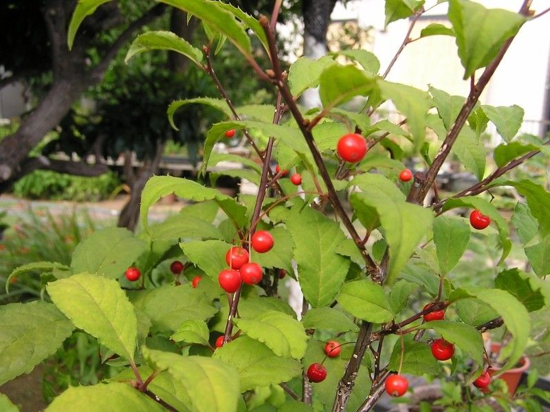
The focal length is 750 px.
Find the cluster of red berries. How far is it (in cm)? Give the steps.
Location: (244, 263)
Endpoints: (224, 290), (269, 232)
Apparent size = √((269 - 224)² + (290 - 232)²) = 73 px
Actual size ≈ 3.5 cm
Distance = focal length · actual size / apparent size = 750 · 3.5 / 73 = 36.0 cm
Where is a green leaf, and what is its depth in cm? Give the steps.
Location: (190, 193)
Endpoints: (144, 189), (245, 207)
Apparent size = √((245 - 144)² + (207 - 189)²) = 103 px
Actual size ≈ 4.9 cm
Distance = focal length · actual size / apparent size = 750 · 4.9 / 103 = 35.7 cm
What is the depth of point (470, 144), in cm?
38.2
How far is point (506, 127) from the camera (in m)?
0.39
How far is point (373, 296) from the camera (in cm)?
35.2
